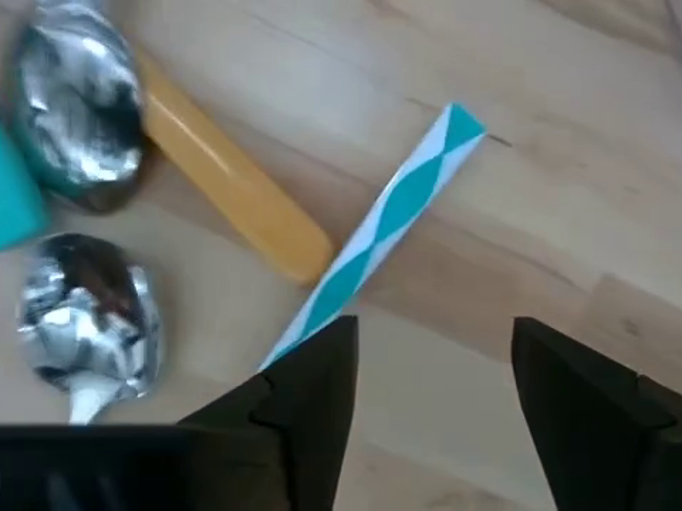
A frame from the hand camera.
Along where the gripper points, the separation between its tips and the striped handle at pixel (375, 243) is 30 millimetres.
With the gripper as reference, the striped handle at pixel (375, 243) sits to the left.
